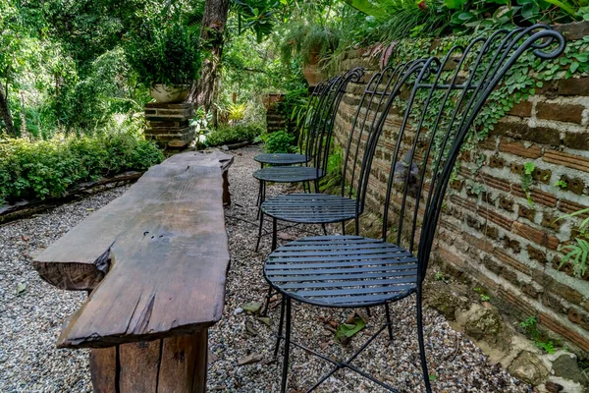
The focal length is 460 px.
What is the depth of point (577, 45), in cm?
146.4
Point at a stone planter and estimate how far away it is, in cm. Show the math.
Position in the image: (170, 92)
Opposite edges: (149, 93), (189, 90)
Span in pixels = sqrt((189 - 149)^2 + (93 - 90)^2) = 40 px
Actual span: about 43.2 cm
Distance = focal length * actual span / span in pixels = 460 * 43.2 / 40 = 496.8 cm
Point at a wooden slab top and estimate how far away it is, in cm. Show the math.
Position in the image: (147, 256)
Opposite edges: (67, 345), (230, 156)
Span in pixels = sqrt((230 - 67)^2 + (345 - 156)^2) = 250 px
Actual span: about 76.4 cm
Distance = focal length * actual span / span in pixels = 460 * 76.4 / 250 = 140.6 cm
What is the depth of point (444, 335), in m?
1.852
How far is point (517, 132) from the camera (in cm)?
167.9
